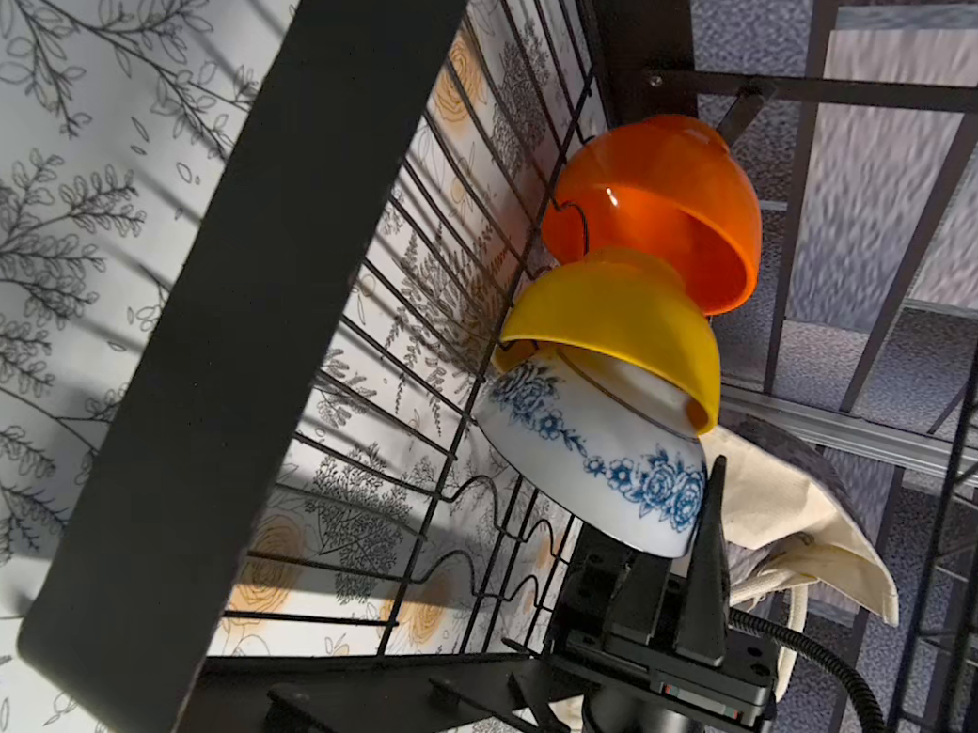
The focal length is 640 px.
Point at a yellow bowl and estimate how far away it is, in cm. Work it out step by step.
Position in the image: (623, 329)
Opposite edges: (535, 282), (719, 365)
Apparent span = sqrt((719 - 535)^2 + (365 - 282)^2) = 202 px
Actual span ≈ 8.6 cm
Depth = focal length * actual span / apparent span = 640 * 8.6 / 202 = 27.2 cm
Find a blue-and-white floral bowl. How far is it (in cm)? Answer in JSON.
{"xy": [605, 465], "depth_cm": 23.8}
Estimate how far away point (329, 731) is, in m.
0.157
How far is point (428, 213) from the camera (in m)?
0.257
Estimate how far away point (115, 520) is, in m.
0.130
